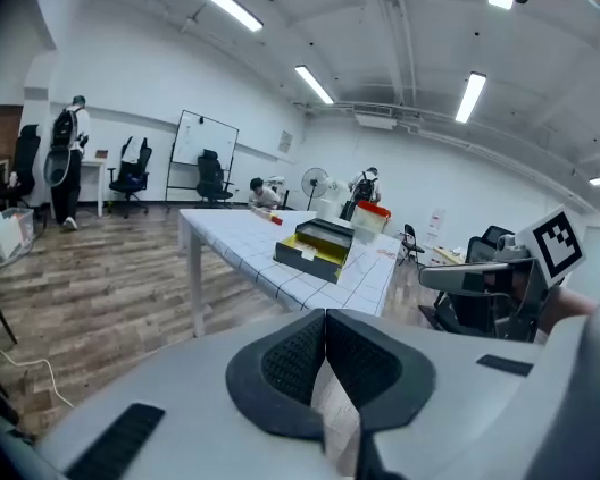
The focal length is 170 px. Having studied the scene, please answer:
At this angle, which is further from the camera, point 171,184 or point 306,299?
point 171,184

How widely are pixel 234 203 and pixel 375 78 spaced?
4203 millimetres

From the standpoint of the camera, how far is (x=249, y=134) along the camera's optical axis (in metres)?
3.540

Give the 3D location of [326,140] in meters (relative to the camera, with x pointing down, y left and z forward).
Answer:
(-2.926, -0.725, 4.470)

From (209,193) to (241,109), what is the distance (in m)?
2.043

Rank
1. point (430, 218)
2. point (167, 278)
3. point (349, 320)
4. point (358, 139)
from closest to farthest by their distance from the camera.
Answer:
point (349, 320), point (167, 278), point (430, 218), point (358, 139)

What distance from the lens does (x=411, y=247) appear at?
2.956m

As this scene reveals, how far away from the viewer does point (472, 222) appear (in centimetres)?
255.5

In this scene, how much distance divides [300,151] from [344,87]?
2331 mm

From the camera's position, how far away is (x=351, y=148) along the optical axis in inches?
159.74

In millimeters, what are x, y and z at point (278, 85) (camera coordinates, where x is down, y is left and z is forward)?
(-3761, 641, 3292)

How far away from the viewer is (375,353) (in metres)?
0.061

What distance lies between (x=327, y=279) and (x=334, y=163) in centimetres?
459.3

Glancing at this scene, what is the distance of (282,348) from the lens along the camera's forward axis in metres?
0.068

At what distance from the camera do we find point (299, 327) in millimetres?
83

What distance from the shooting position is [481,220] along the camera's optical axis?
2.426 m

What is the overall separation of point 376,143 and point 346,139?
2.946ft

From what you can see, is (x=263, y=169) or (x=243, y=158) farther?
(x=263, y=169)

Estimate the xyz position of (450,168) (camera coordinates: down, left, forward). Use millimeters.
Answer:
(-1541, -3272, 2704)

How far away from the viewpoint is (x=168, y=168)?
2.586 metres

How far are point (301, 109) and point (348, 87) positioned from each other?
69.12 inches

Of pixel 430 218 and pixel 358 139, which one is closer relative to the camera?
pixel 430 218

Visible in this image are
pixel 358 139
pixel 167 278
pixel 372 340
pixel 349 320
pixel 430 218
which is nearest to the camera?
pixel 372 340
